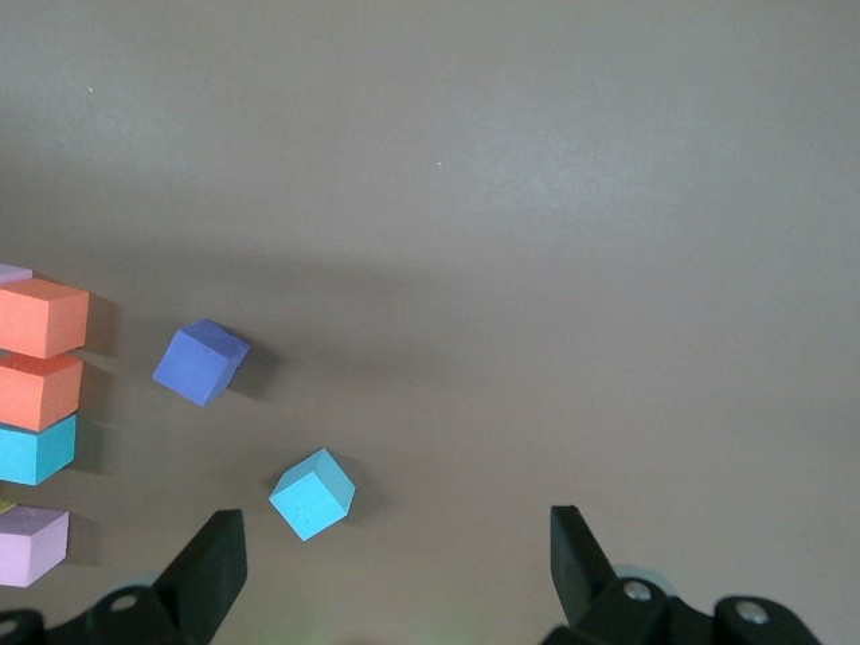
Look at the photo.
Q: Two claims: the pink block at (34, 534) is to the left of the cyan block at (315, 491), or the pink block at (34, 534) is to the right of the cyan block at (315, 491), from the camera's view. Which direction appears in the true claim: left or right?
a. left
b. right
A: a
Q: Going sideways from the left border of the picture to the pink block at (34, 534), would the path cross the cyan block at (315, 491)'s horizontal position?
a. no
b. yes
A: a
Q: If the arm reached for the image centre instead of the orange block at (43, 315), which way would it need to shift to reach the orange block at (43, 315), left or right?
a. right
b. left
A: b
